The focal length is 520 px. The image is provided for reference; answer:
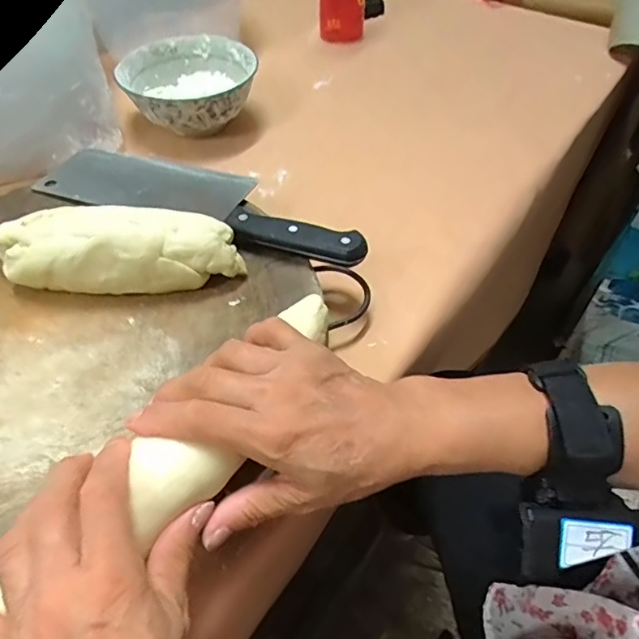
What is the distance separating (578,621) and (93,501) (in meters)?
0.314

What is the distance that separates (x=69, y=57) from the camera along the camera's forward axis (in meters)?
0.512

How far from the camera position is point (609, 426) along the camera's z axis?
0.253 metres

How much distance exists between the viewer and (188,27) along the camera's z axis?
0.744 meters

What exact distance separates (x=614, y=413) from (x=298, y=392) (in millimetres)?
158

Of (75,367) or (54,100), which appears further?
(54,100)

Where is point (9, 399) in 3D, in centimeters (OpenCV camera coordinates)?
(-18.7, 4.8, 31.3)

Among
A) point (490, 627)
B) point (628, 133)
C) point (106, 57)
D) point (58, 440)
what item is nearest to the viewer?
point (58, 440)

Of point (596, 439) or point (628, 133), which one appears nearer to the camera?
point (596, 439)

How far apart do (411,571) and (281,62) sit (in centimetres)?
91.1

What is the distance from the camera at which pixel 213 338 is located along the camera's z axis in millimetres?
342

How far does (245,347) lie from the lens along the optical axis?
0.934 feet

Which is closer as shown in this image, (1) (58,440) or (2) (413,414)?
(2) (413,414)

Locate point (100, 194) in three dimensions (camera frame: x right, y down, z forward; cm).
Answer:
(-18.7, -10.7, 44.2)

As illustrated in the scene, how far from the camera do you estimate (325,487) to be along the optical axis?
0.834ft

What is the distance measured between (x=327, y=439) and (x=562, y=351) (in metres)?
0.943

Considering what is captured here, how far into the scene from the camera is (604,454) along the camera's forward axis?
24.4cm

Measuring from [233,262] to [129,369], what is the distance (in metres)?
0.101

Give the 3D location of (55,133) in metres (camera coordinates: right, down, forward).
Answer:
(-0.257, -0.181, 0.504)

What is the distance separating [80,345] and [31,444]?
0.234 ft

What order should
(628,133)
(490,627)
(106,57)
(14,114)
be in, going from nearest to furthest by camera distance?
(490,627) → (14,114) → (106,57) → (628,133)

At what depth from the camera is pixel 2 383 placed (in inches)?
12.59

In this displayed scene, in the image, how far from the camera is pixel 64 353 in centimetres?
33.4
